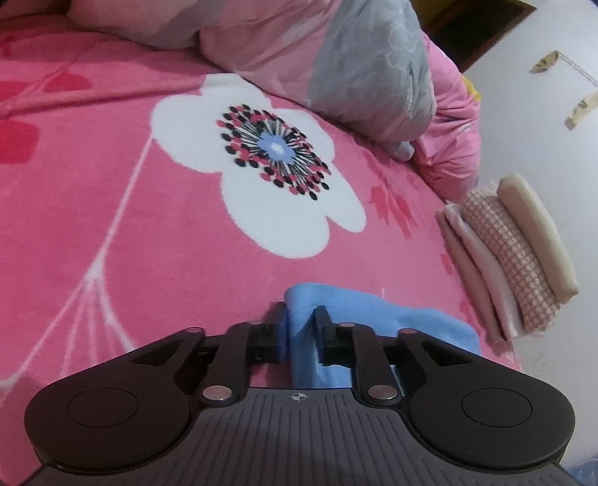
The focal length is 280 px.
[request] Is the surface at (x=286, y=273) farther from the camera than the surface at (x=208, y=243), or is it the other way around?
(a) the surface at (x=208, y=243)
(b) the surface at (x=286, y=273)
[reply] b
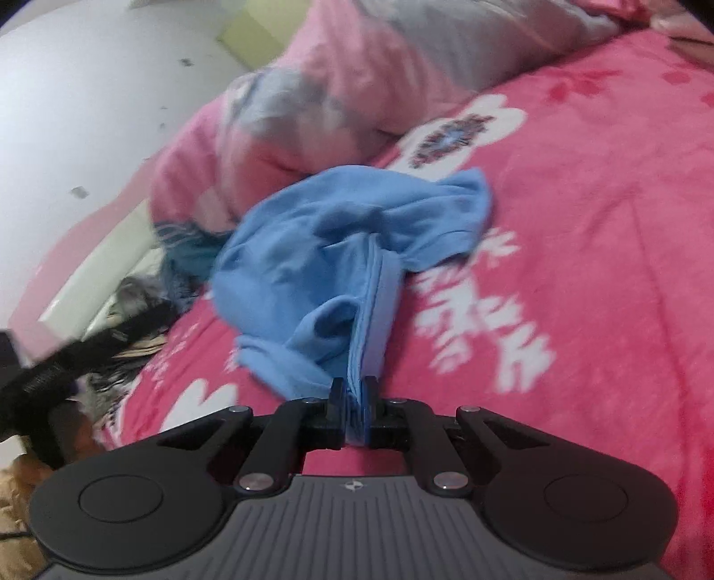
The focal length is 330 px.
[request] Is the surface at (x=384, y=189) farther from the camera than the surface at (x=364, y=325), or is it the other way around?
(a) the surface at (x=364, y=325)
(b) the surface at (x=384, y=189)
[reply] b
